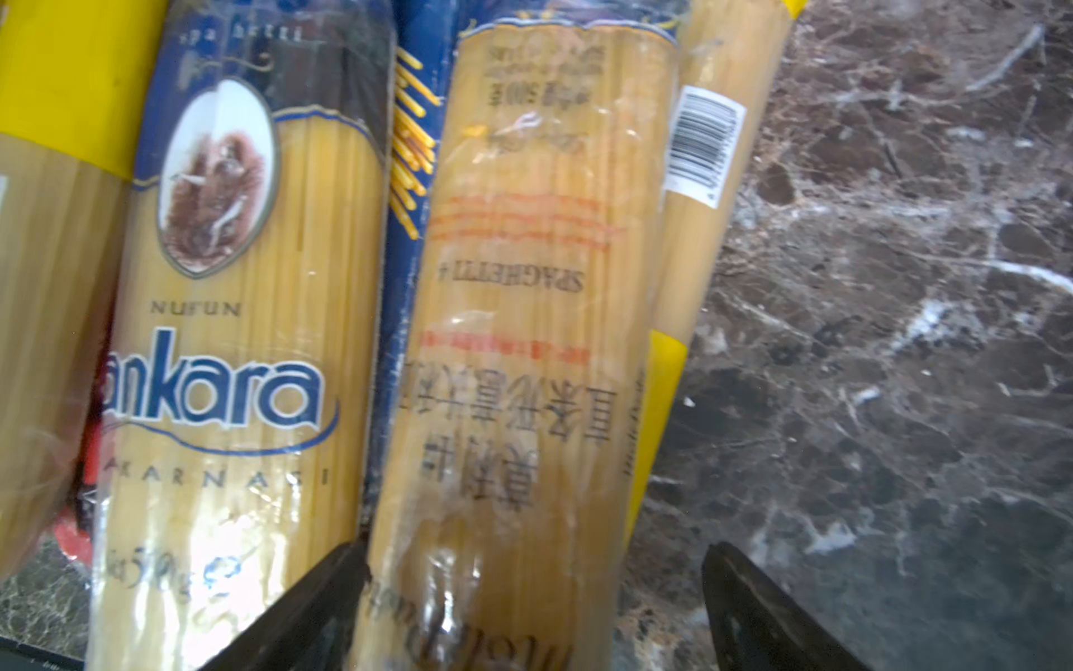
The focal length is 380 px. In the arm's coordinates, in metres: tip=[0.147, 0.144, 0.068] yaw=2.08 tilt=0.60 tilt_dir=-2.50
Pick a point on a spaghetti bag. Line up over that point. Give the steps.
Spaghetti bag: at (240, 362)
Going straight down, the gripper lands at: (528, 562)
Error right in the image: about -0.078 m
Error up in the image: about 0.048 m
Image right, in the arm's axes = (cos(yaw), sin(yaw)) = (cos(2.08), sin(2.08)) = (-0.487, 0.873)
Image up, in the arm's axes = (-sin(yaw), cos(yaw)) = (-0.873, -0.487)
Move = error right * image right + error up * image up = -0.078 * (-0.487, 0.873) + 0.048 * (-0.873, -0.487) = (-0.004, -0.091) m
Target = tip + move = (0.147, 0.144) + (-0.004, -0.091) = (0.143, 0.053) m
Distance to move = sqrt((-0.004)^2 + (-0.091)^2) = 0.091 m
Lined up before moving (within 0.02 m)? 0.091 >= 0.02, so no
